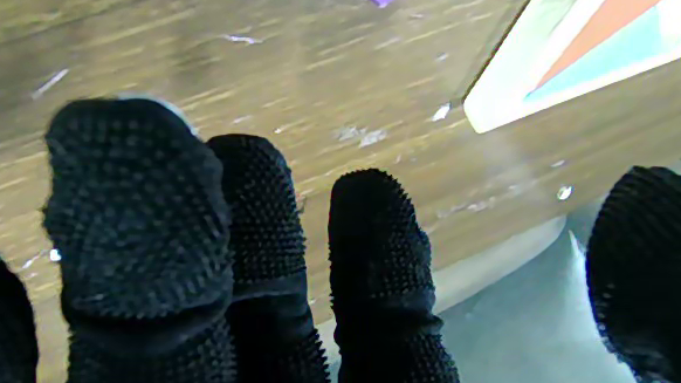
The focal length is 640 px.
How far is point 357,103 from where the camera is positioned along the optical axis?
18.6cm

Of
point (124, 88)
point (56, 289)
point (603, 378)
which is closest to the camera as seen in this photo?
point (124, 88)

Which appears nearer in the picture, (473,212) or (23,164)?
(23,164)

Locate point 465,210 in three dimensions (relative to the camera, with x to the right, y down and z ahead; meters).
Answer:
(0.066, 0.011, 0.366)

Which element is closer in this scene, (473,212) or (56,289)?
(56,289)

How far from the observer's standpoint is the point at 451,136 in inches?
9.82

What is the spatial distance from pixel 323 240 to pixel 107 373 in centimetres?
22.7

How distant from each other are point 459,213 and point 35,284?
0.248 metres

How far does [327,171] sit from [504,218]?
251 millimetres

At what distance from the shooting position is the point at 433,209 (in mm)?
334

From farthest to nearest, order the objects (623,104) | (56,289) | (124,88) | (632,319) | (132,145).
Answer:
(623,104), (56,289), (124,88), (632,319), (132,145)

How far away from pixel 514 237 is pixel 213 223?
0.487 metres

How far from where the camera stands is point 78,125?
0.191 ft

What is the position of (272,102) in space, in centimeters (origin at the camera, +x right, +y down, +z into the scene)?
(-1.8, -2.2, 16.1)

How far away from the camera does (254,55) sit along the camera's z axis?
14.0 centimetres

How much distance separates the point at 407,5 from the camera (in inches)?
6.11

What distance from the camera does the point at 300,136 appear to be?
0.185m

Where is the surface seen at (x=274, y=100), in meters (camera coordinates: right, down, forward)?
(-0.017, -0.022, 0.160)

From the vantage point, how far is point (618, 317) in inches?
3.22

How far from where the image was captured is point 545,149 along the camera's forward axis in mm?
336

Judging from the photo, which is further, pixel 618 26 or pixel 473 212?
pixel 473 212

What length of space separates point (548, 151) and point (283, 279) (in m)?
0.266

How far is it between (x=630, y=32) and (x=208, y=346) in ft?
0.627
